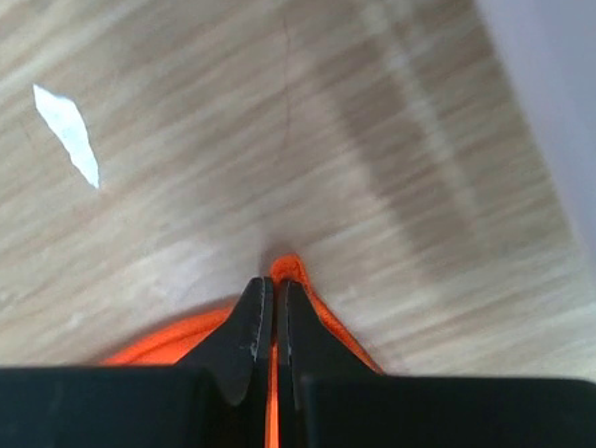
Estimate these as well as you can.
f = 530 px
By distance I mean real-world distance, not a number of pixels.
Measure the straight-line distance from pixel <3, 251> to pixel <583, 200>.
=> My estimate is 16.6 centimetres.
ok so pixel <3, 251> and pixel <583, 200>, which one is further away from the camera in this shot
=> I'd go with pixel <3, 251>.
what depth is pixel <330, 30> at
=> The depth is 12.4 centimetres.
